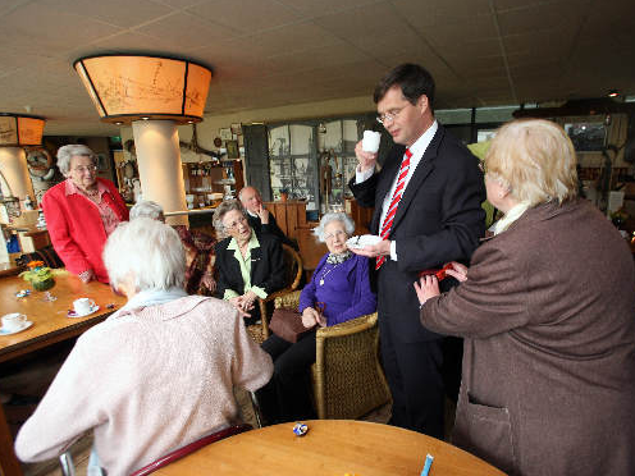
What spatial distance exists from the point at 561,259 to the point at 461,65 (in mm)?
4116

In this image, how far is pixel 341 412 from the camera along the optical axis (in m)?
1.98

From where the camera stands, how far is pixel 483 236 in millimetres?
1430

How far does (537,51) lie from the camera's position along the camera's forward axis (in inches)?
139

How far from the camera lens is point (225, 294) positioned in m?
2.68

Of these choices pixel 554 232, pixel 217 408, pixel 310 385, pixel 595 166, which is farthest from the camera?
pixel 595 166

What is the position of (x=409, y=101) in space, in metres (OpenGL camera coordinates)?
(0.38, 0.56, -1.38)

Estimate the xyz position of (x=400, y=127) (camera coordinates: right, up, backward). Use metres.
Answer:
(0.35, 0.46, -1.42)

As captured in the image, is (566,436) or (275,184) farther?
(275,184)

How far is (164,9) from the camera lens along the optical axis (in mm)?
2474

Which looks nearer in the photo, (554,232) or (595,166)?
(554,232)

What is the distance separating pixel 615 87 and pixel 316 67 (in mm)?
4975

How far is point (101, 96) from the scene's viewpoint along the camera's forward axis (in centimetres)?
347

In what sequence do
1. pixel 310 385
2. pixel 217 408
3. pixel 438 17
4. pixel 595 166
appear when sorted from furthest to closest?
pixel 595 166, pixel 438 17, pixel 310 385, pixel 217 408

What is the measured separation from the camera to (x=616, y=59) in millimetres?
3811

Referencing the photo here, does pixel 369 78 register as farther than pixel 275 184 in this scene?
No

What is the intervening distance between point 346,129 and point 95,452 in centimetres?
650

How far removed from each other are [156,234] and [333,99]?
599cm

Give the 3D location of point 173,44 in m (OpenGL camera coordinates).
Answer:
(-1.28, 1.74, -3.17)

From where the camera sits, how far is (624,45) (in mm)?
3320

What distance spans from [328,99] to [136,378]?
628 centimetres

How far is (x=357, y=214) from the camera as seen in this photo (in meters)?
5.01

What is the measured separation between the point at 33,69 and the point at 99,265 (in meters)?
2.69
